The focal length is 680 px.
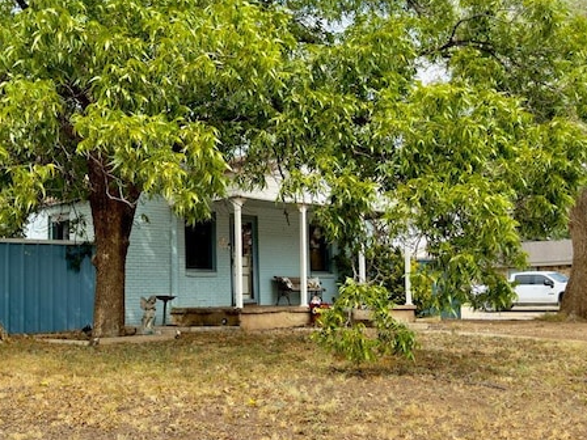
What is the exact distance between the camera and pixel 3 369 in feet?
25.6

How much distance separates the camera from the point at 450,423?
5.31m

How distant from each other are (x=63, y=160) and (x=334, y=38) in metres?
3.85

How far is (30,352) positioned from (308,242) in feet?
29.7

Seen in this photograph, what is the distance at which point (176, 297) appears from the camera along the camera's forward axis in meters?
14.6

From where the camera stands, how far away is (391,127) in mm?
6489

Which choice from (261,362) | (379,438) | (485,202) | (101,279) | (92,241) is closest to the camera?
(379,438)

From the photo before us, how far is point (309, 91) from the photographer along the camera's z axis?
22.8 ft

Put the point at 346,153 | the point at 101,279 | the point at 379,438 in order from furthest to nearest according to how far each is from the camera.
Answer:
the point at 101,279, the point at 346,153, the point at 379,438

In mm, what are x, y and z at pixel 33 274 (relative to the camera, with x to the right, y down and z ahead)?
(-4923, 1035, 13087)

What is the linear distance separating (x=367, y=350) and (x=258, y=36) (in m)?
3.22

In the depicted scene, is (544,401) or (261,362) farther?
(261,362)

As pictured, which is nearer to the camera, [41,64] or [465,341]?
[41,64]

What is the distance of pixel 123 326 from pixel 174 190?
581 centimetres

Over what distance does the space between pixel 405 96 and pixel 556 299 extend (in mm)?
25470

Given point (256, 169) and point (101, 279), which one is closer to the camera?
point (256, 169)

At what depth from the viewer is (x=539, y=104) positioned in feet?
29.4

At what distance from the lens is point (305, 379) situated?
720cm

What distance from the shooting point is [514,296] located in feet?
22.7

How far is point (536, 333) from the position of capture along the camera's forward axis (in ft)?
47.3

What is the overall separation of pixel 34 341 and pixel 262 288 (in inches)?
240

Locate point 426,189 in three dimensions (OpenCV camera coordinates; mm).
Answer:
(1214, -280, 6224)

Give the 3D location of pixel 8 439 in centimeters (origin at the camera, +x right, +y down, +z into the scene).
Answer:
(-194, 150, 467)
